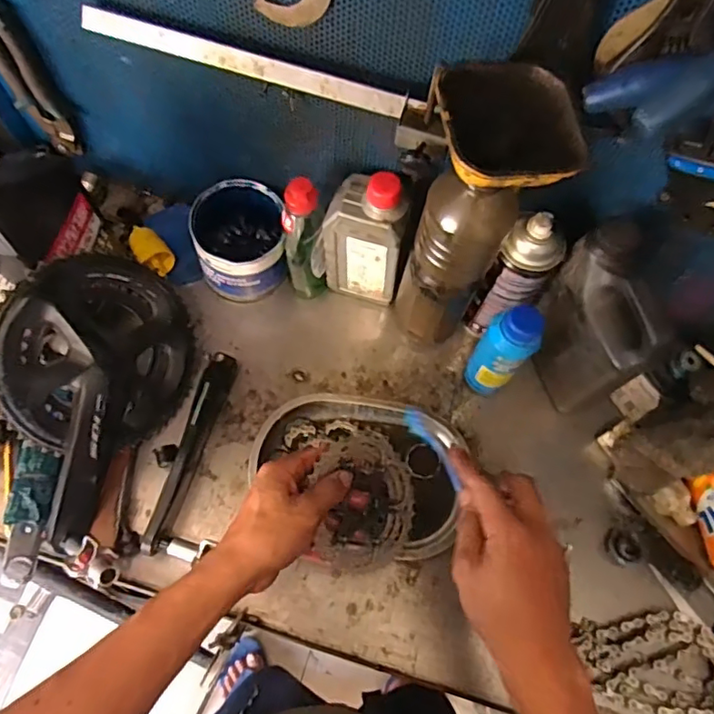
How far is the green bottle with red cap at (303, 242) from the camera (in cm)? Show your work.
Opposite edges: (299, 176), (306, 298)
Real size: about 13.1 cm
Size in pixels = sqrt((306 - 299)^2 + (298 - 176)^2) = 122 px
Focal length: about 570 px
Distance = focal length * real size / size in pixels = 570 * 13.1 / 122 = 61.2 cm
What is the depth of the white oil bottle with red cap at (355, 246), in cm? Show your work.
Opposite edges: (381, 170), (358, 298)
Real size: about 13.6 cm
Size in pixels = sqrt((381 - 358)^2 + (298 - 170)^2) = 130 px
Distance = focal length * real size / size in pixels = 570 * 13.6 / 130 = 59.6 cm
